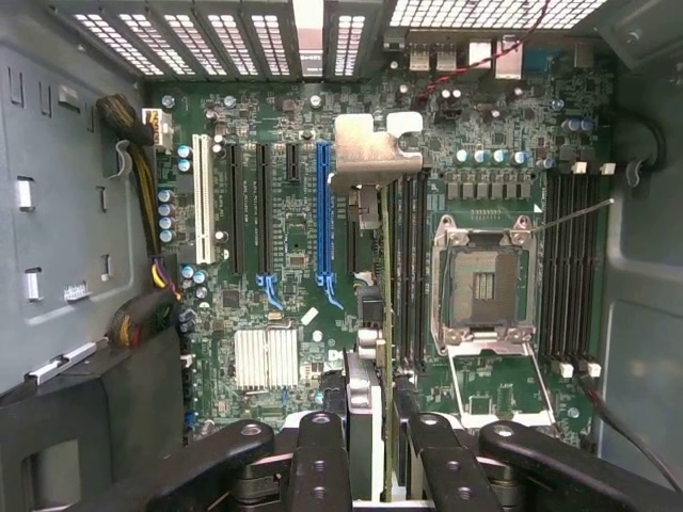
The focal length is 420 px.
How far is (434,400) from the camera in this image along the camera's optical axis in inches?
12.25

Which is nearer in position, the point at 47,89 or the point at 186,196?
the point at 47,89

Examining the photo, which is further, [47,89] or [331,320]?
[331,320]

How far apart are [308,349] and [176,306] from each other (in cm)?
9.6

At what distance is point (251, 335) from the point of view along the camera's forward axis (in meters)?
0.30

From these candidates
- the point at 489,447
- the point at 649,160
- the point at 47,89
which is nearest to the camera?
the point at 489,447

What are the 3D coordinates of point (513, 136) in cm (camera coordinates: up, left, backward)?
(8.9, -12.3, -29.5)

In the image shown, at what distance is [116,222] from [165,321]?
7.0 cm

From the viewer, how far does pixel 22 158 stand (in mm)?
172

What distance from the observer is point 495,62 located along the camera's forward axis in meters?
0.26

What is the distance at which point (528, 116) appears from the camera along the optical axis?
29.5cm

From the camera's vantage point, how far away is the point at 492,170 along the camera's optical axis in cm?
29.7

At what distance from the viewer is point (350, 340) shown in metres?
0.30

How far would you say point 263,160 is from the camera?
0.936 ft

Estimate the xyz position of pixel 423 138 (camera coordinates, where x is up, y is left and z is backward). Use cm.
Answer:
(8.6, -5.8, -29.3)

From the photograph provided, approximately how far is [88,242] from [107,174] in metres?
0.04

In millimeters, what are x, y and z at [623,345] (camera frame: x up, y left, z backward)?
(-59, -199, -292)

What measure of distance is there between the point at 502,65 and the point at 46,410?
302 mm

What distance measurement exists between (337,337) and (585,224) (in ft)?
0.65

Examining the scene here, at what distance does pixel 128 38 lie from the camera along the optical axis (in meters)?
0.21

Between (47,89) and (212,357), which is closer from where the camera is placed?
(47,89)

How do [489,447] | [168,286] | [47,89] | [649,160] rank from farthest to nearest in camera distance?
[649,160], [168,286], [47,89], [489,447]

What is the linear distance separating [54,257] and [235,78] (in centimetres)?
16.0
